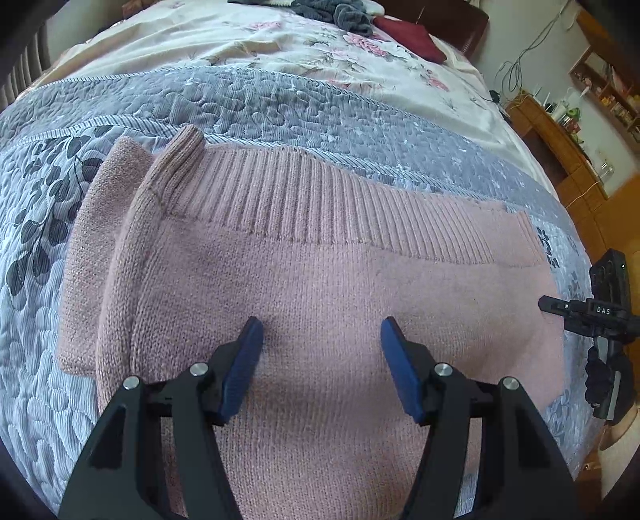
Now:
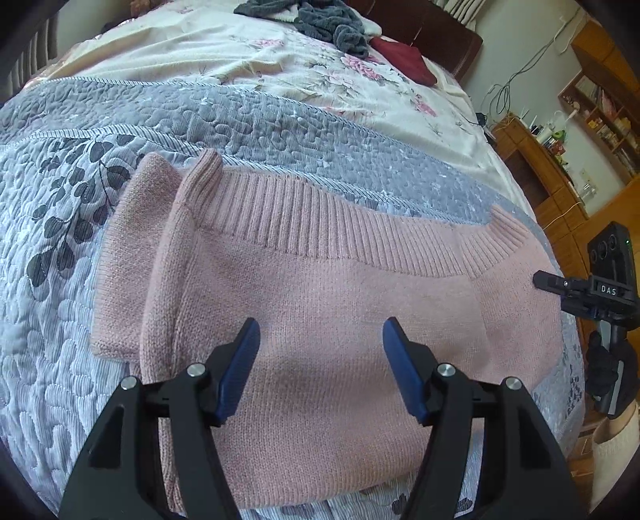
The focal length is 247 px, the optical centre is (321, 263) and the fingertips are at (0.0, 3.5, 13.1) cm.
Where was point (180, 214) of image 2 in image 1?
[141, 200]
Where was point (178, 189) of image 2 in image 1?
[147, 172]
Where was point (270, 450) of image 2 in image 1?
[258, 485]
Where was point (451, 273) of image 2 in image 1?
[483, 260]
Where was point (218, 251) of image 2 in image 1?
[191, 243]
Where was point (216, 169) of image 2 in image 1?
[195, 146]
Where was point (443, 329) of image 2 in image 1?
[477, 329]
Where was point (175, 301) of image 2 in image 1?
[129, 309]
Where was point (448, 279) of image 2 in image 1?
[480, 267]
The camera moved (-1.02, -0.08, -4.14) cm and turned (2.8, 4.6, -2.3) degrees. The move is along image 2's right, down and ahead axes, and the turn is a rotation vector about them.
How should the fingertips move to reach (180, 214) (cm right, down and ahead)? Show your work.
Match in image 1: (141, 200)
Lens distortion: too large to triangulate
Depth by eye ~ 14.9 cm
Right of the camera ~ -9.9 cm
Down from the camera ~ -3.4 cm
From the fingertips = (right, down, depth) - fingertips = (-9.9, -3.4, 14.9) - (0.0, 3.5, 13.1) = (-9.9, -6.9, 1.8) cm
Would closing now pinch that exact spot? no
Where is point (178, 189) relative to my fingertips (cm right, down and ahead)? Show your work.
Match in image 1: (147, 172)
Lens distortion: too large to triangulate
Depth by eye ~ 15.6 cm
Right of the camera ~ -10.7 cm
Down from the camera ~ -5.6 cm
From the fingertips = (right, down, depth) - fingertips = (-10.7, -5.6, 15.6) - (0.0, 3.5, 13.1) = (-10.7, -9.1, 2.5) cm
Would closing now pinch that exact spot? no
